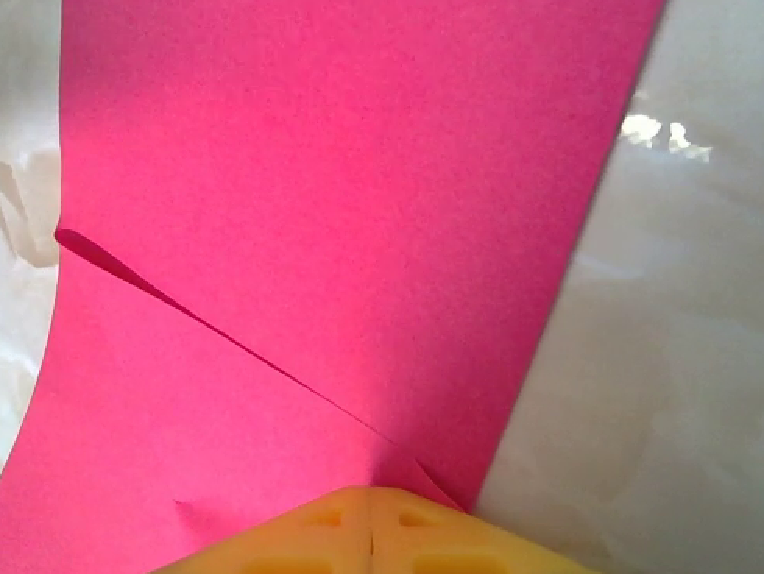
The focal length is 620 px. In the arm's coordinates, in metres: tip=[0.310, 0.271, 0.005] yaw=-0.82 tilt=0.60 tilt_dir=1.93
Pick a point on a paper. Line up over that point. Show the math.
Paper: pixel (343, 139)
Spot straight below the gripper: (377, 517)
Error right in the image ≈ -0.004 m
Error up in the image ≈ 0.056 m
Image right, in the arm's axes = (cos(yaw), sin(yaw)) = (cos(-0.82), sin(-0.82)) = (0.682, -0.731)
Image up, in the arm's axes = (-sin(yaw), cos(yaw)) = (0.731, 0.682)
Move = error right × image right + error up × image up = -0.004 × (0.682, -0.731) + 0.056 × (0.731, 0.682) = (0.038, 0.041) m
Goal = tip + move = (0.310, 0.271) + (0.038, 0.041) = (0.348, 0.312) m
Length of the move = √(0.038² + 0.041²) = 0.056 m
Lined up already (within 0.02 m)? 0.056 ≥ 0.02, so no
